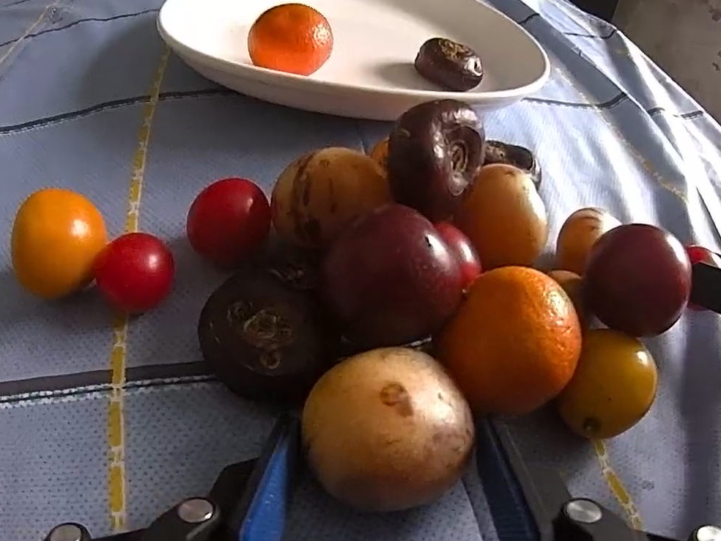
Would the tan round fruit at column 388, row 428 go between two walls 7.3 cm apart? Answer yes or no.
Yes.
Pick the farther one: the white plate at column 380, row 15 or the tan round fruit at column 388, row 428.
the white plate
